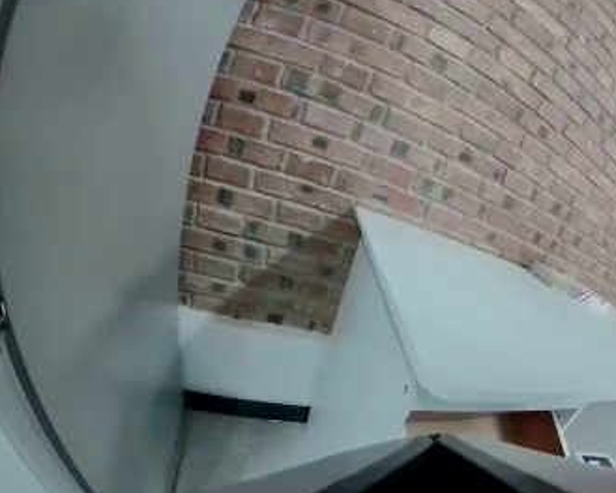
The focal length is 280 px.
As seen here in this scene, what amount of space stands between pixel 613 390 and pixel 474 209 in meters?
0.608

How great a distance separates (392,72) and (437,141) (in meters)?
0.198

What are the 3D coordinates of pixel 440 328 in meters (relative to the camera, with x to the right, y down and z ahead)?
(0.122, 0.077, 0.238)

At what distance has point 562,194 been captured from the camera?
0.651m

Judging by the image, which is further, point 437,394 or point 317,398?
point 317,398

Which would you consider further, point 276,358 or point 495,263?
point 276,358

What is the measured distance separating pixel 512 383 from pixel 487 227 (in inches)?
26.13

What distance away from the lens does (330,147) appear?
2.214ft

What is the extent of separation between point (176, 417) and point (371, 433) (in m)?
0.701

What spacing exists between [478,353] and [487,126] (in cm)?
66.5

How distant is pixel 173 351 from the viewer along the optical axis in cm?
74.3

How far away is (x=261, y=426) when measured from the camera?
33.70 inches

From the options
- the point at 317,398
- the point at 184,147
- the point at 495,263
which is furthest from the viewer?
the point at 317,398

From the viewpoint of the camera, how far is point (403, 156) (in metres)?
0.670

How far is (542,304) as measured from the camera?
0.408 m

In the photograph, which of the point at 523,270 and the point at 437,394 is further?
the point at 523,270

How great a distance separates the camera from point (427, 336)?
220 mm

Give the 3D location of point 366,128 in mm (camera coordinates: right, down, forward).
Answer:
(121, -280, 656)

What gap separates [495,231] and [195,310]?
88.8 centimetres

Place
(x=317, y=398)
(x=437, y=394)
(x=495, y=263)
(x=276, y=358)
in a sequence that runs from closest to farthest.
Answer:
1. (x=437, y=394)
2. (x=495, y=263)
3. (x=317, y=398)
4. (x=276, y=358)

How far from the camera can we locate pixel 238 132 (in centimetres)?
67.3

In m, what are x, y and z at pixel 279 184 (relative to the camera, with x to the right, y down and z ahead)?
(-0.068, -0.145, 0.706)

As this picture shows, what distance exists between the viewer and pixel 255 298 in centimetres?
80.3
